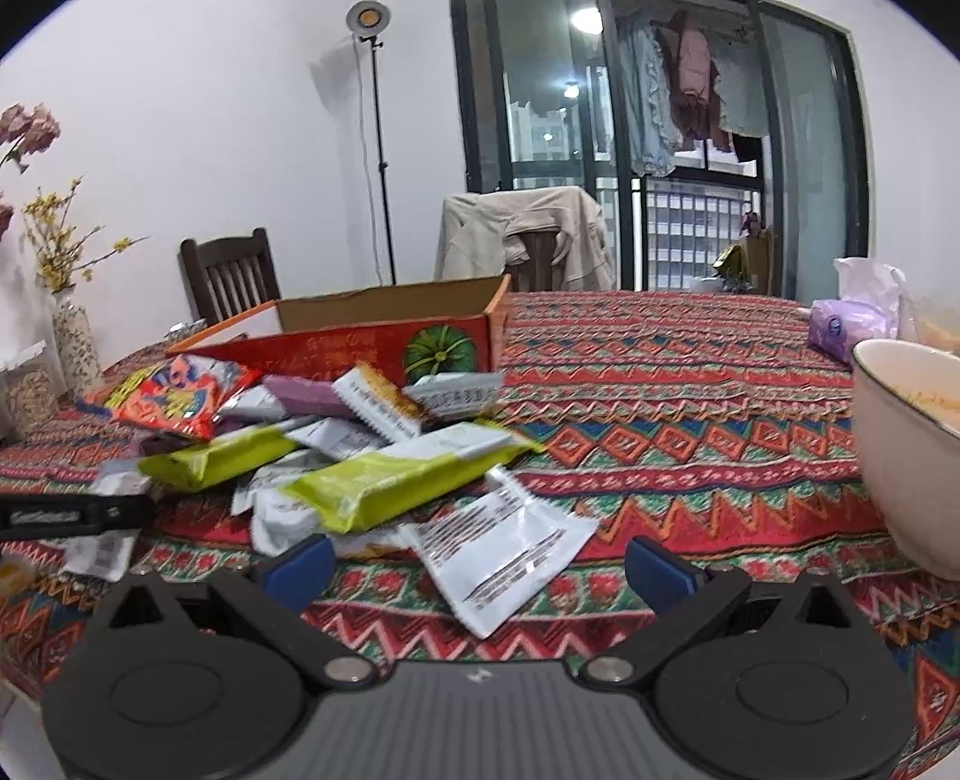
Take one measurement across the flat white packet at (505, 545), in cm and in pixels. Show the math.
True size ~ 4.8 cm
Opposite edges: (469, 504), (543, 587)
Size in the image = sqrt((543 - 469)**2 + (587 - 504)**2) = 111 px
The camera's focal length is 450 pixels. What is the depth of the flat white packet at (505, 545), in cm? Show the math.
Distance from the camera = focal length * true size / size in the image = 450 * 4.8 / 111 = 19.5 cm
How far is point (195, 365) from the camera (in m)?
0.303
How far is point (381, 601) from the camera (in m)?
0.175
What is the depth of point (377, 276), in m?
1.991
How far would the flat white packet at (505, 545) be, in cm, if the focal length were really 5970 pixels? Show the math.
Distance from the camera = focal length * true size / size in the image = 5970 * 4.8 / 111 = 258.2 cm
